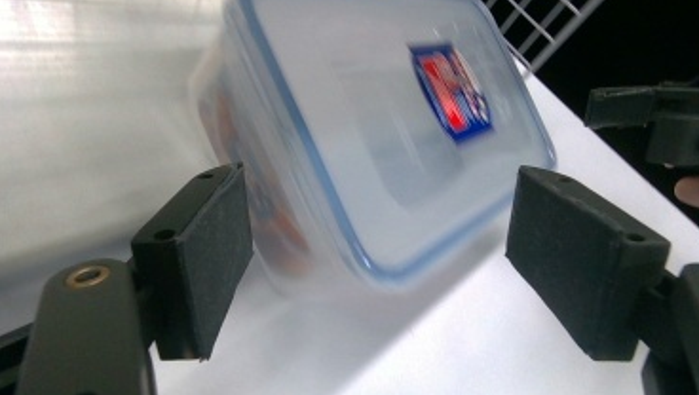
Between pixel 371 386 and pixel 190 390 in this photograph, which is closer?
pixel 190 390

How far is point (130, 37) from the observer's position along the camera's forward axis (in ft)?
0.759

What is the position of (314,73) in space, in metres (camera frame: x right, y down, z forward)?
(-0.012, -0.043, 0.145)

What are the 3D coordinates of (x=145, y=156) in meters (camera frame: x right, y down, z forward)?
(-0.093, -0.018, 0.187)

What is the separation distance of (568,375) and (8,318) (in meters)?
0.269

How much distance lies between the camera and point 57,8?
0.219 meters

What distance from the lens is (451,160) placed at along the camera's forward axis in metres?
0.181

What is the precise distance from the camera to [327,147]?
13.9 cm

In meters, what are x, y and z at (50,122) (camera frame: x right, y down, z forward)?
(-0.127, -0.032, 0.175)

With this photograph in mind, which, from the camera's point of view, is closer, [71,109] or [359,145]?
[359,145]

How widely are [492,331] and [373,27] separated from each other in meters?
0.173

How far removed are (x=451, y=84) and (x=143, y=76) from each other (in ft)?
0.518

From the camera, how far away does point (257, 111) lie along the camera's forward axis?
141mm

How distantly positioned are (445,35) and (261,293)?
0.504 feet

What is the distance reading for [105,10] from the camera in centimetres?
23.4

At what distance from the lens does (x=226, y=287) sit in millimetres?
93

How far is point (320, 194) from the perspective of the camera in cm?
13.3

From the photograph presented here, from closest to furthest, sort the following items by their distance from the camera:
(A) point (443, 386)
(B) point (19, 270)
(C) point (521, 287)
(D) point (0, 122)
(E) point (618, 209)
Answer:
(E) point (618, 209), (B) point (19, 270), (D) point (0, 122), (A) point (443, 386), (C) point (521, 287)

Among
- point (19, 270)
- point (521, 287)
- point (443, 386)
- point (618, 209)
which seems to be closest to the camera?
point (618, 209)

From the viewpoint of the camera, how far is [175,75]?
229 mm

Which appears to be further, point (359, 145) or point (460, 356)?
point (460, 356)

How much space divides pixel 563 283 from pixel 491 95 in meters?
0.153
